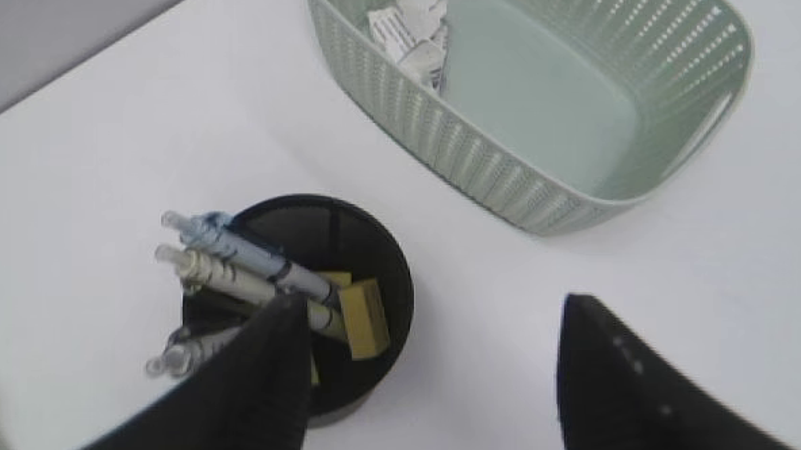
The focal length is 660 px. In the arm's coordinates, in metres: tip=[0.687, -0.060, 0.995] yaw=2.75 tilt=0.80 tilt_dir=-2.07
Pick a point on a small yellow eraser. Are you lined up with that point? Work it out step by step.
Small yellow eraser: pixel (359, 299)
Going straight down, the gripper lands at: (373, 417)
Gap right in the image: about -0.010 m
Gap up in the image: about 0.043 m
Image right, in the arm's axes = (cos(yaw), sin(yaw)) = (cos(2.75), sin(2.75)) = (-0.924, 0.382)
Image up, in the arm's axes = (-sin(yaw), cos(yaw)) = (-0.382, -0.924)
Move = gap right * image right + gap up * image up = -0.010 * (-0.924, 0.382) + 0.043 * (-0.382, -0.924) = (-0.007, -0.044) m
New position = tip + move = (0.687, -0.060) + (-0.007, -0.044) = (0.680, -0.104) m
Distance to move = sqrt((-0.007)^2 + (-0.044)^2) = 0.045 m
Lined up (within 0.02 m)? 0.045 >= 0.02, so no
